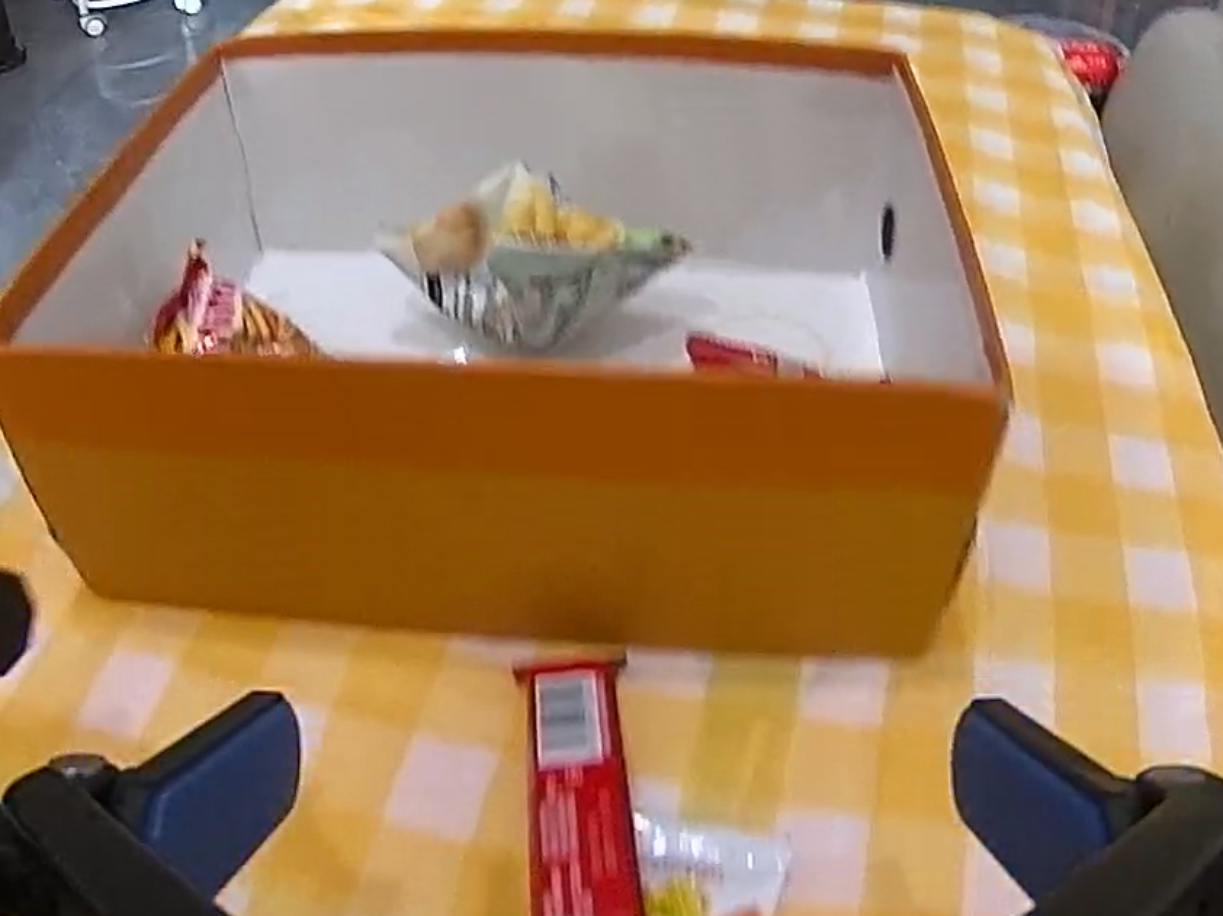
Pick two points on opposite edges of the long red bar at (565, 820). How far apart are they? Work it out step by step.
Actual size ≈ 2.7 cm
Opposite edges: (528, 825), (631, 812)
Size in the image = √((631 - 528)² + (825 - 812)²) = 104 px
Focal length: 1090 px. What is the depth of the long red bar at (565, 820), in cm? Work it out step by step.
Distance from the camera = focal length · actual size / size in the image = 1090 · 2.7 / 104 = 28.3 cm
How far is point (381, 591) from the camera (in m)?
0.332
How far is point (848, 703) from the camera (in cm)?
32.7
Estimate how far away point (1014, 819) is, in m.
0.109
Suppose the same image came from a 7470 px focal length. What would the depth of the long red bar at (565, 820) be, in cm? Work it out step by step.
Distance from the camera = focal length · actual size / size in the image = 7470 · 2.7 / 104 = 193.9 cm
